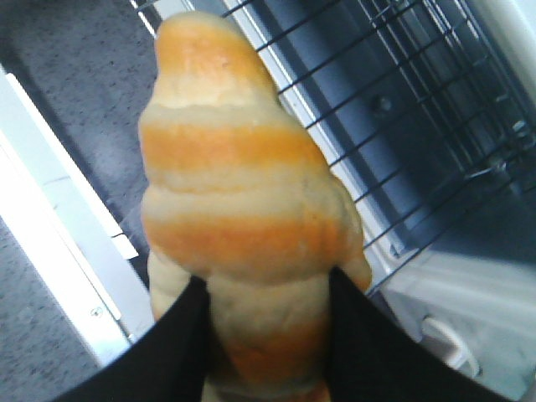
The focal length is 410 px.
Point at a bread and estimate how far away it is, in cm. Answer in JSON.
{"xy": [248, 213], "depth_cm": 10.3}
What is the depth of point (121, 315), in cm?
22.6
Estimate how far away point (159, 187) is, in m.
0.11
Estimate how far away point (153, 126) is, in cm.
11.2
